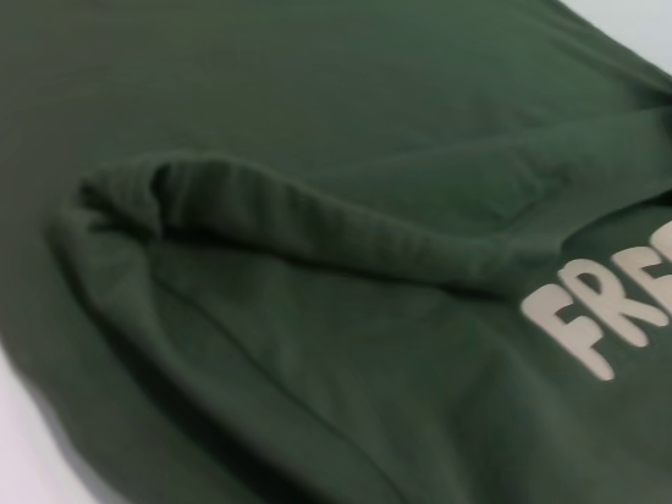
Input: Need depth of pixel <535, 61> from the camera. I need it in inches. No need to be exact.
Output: 21 in
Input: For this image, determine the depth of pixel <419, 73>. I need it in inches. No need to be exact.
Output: 18 in
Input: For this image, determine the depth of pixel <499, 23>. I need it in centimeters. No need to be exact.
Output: 55 cm
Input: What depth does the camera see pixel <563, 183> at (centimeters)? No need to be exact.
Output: 41 cm
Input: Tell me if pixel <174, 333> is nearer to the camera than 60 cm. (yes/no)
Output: yes
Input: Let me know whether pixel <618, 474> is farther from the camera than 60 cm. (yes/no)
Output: no
